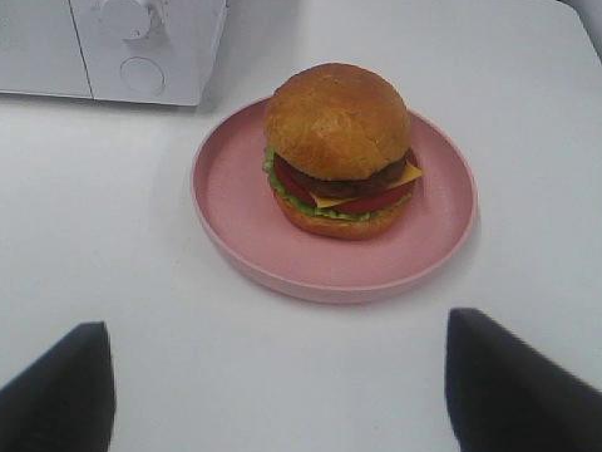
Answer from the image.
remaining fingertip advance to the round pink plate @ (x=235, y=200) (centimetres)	33.9
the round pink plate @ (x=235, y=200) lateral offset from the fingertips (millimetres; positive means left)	+20
